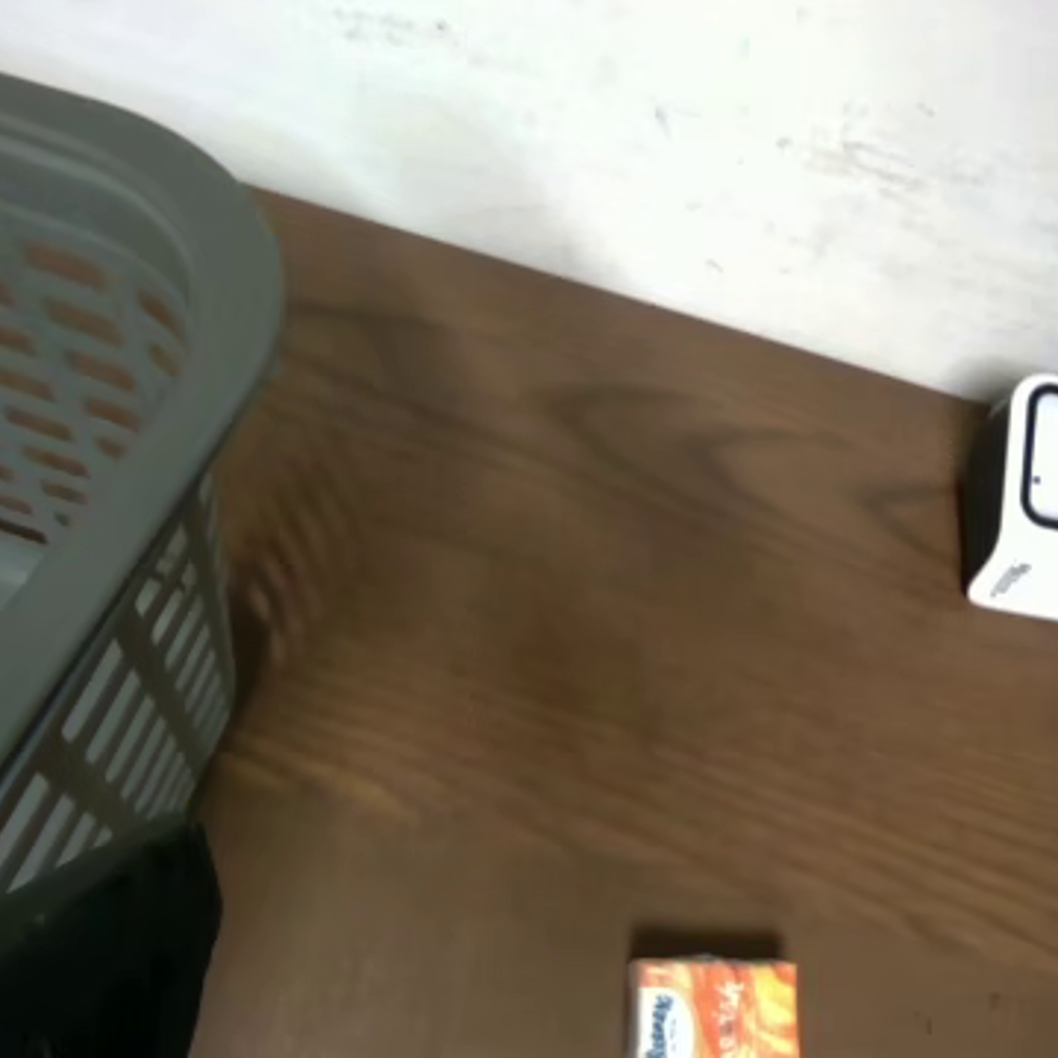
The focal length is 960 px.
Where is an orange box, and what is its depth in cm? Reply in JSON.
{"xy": [718, 1009], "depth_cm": 40.5}
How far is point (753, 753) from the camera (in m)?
0.50
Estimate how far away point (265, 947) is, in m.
0.41
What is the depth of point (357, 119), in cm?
55.9
